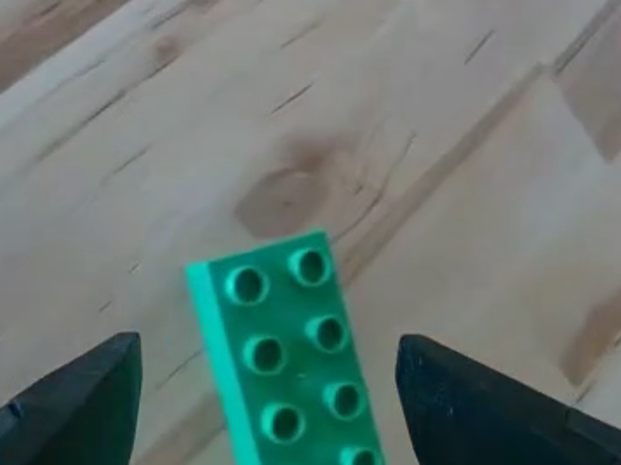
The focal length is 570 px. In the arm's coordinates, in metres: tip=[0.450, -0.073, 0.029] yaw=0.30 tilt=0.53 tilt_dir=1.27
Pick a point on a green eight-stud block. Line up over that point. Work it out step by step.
Green eight-stud block: pixel (293, 378)
Where the gripper would land: (249, 356)
Offset right in the picture ≈ 0.011 m
Offset up in the picture ≈ -0.005 m
Picture right, in the arm's axes = (cos(yaw), sin(yaw)) = (cos(0.30), sin(0.30)) = (0.955, 0.296)
Picture up, in the arm's axes = (-sin(yaw), cos(yaw)) = (-0.296, 0.955)
Move = offset right × picture right + offset up × picture up = 0.011 × (0.955, 0.296) + (-0.005) × (-0.296, 0.955) = (0.012, -0.002) m
Goal = tip + move = (0.450, -0.073) + (0.012, -0.002) = (0.462, -0.075) m
Distance to move = √(0.012² + (-0.002)²) = 0.012 m
Lined up before moving (within 0.02 m)? 0.012 < 0.02, so yes
